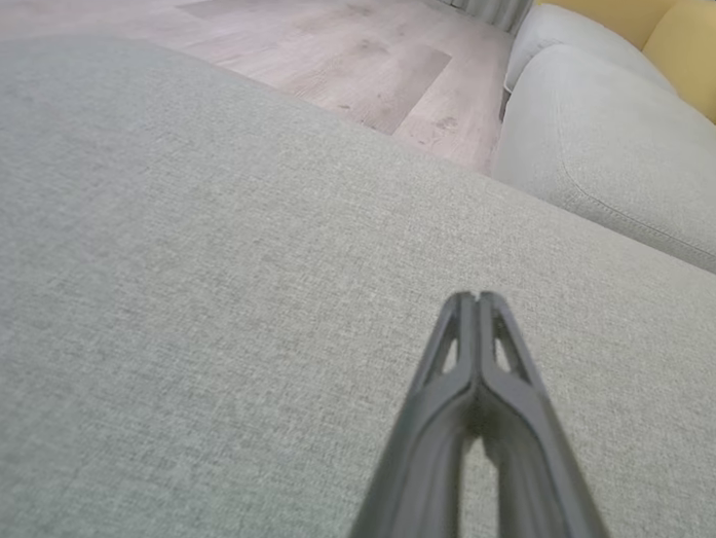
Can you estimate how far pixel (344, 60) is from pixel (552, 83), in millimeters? Roughly 879 mm.
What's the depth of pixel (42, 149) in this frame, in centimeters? Roughly 25.7 cm.
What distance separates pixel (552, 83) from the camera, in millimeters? Roughly 968 mm.
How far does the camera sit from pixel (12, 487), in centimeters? Roughly 14.4 cm.
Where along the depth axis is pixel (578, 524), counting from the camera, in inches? Roughly 2.1 in.
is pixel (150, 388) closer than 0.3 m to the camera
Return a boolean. True
